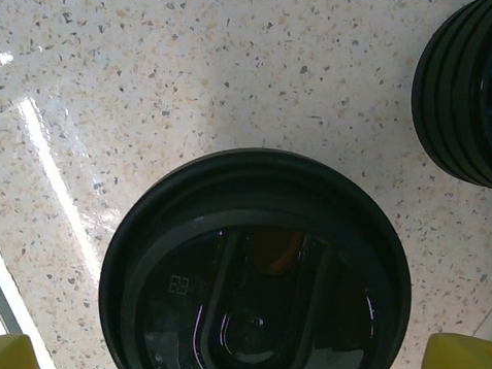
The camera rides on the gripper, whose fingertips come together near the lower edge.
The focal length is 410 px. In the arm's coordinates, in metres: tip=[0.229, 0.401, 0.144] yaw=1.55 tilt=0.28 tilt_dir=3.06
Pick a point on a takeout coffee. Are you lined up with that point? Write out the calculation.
Takeout coffee: pixel (252, 297)
Going straight down, the gripper lands at: (227, 327)
Offset right in the image ~ 0.007 m
Offset up in the image ~ 0.008 m
Image right, in the arm's axes = (cos(yaw), sin(yaw)) = (cos(1.55), sin(1.55)) = (0.021, 1.000)
Image up, in the arm's axes = (-sin(yaw), cos(yaw)) = (-1.000, 0.021)
Move = offset right * image right + offset up * image up = 0.007 * (0.021, 1.000) + 0.008 * (-1.000, 0.021) = (-0.008, 0.007) m
Target = tip + move = (0.229, 0.401) + (-0.008, 0.007) = (0.221, 0.408) m
Distance to move = sqrt((-0.008)**2 + 0.007**2) = 0.011 m
Lined up (within 0.02 m)? 0.011 < 0.02, so yes
